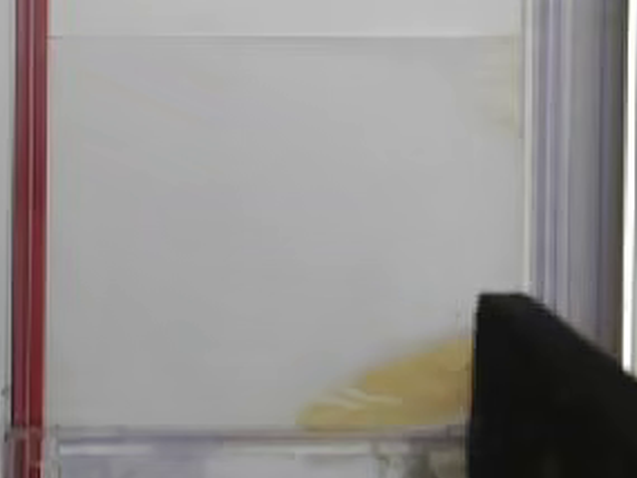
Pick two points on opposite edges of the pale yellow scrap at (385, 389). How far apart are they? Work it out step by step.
Physical size ≈ 2.3 cm
Endpoints: (380, 362), (394, 432)
Size in pixels = √((394 − 380)² + (432 − 362)²) = 71 px
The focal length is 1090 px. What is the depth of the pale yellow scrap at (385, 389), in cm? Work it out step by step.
Depth = focal length × physical size ÷ size in pixels = 1090 × 2.3 ÷ 71 = 35.3 cm
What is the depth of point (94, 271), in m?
0.350
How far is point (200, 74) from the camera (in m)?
0.349
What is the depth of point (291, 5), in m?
0.349
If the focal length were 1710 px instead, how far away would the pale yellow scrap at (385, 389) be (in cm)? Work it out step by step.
Depth = focal length × physical size ÷ size in pixels = 1710 × 2.3 ÷ 71 = 55.4 cm
